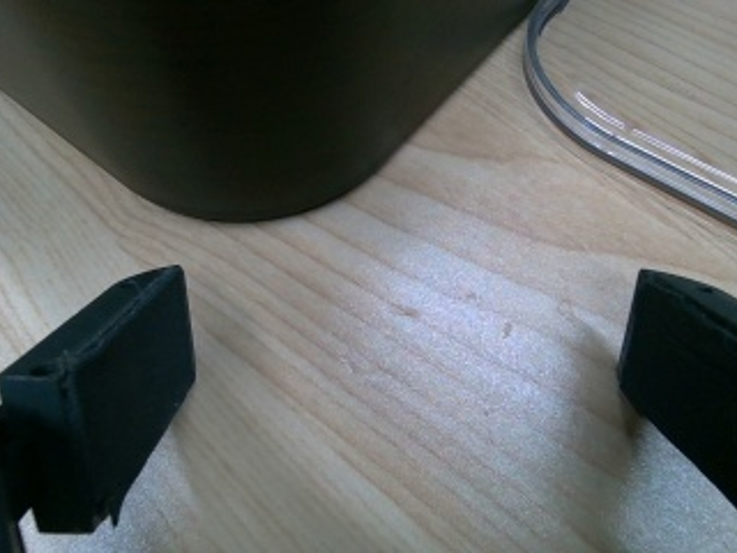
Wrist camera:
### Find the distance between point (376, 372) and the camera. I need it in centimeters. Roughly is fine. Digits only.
10

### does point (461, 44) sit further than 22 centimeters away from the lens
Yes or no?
no

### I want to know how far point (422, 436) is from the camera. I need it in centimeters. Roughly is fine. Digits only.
9

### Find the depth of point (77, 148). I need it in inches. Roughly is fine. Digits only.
5

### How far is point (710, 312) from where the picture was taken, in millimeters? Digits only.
70

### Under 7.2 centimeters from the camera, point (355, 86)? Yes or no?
no

